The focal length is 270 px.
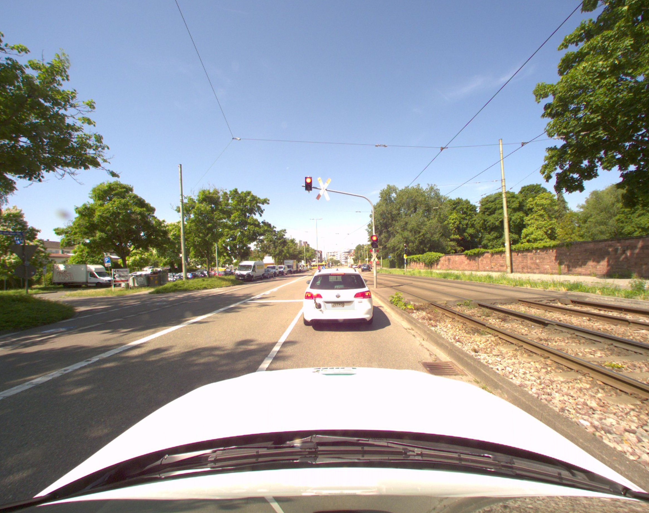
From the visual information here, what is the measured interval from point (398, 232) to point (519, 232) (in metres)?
45.5

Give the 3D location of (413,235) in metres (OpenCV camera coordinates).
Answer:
(17.45, -4.06, 52.33)

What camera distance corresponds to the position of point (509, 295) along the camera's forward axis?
10.1 m

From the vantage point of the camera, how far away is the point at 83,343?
237 inches

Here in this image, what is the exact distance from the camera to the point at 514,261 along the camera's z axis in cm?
2158

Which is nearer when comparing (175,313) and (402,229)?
(175,313)

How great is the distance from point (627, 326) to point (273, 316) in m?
8.48

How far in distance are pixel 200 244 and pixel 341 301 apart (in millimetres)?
24444

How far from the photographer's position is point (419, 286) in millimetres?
15050

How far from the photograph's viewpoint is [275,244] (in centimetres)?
5751

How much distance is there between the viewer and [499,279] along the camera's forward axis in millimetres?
14522

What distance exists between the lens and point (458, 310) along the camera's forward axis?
8419mm

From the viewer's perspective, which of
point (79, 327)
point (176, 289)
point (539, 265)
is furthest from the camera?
point (176, 289)

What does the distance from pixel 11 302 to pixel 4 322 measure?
3.27 m

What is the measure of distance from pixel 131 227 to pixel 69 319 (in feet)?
48.6

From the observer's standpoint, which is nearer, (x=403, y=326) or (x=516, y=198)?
(x=403, y=326)

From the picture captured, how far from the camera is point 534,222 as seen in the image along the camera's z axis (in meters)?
69.9

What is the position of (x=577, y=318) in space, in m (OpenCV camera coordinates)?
(6.45, 1.55, 6.71)

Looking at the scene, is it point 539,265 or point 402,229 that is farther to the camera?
point 402,229

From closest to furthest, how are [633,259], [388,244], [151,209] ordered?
[633,259] < [151,209] < [388,244]

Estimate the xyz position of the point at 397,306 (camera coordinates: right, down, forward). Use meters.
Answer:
(2.39, 1.61, 8.71)

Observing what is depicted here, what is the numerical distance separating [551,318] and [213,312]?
32.5 feet

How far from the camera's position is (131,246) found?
1054 inches
